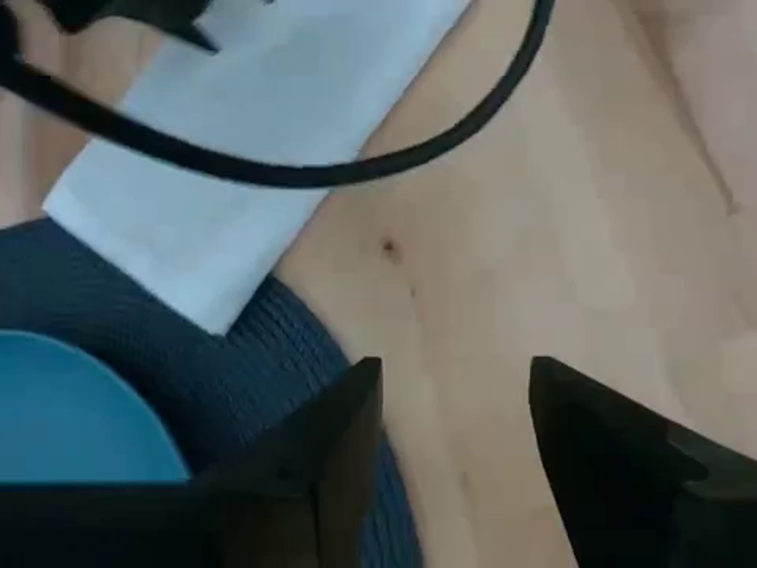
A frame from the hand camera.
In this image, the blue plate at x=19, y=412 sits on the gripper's left.
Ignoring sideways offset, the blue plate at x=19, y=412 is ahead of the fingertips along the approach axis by 108 mm.
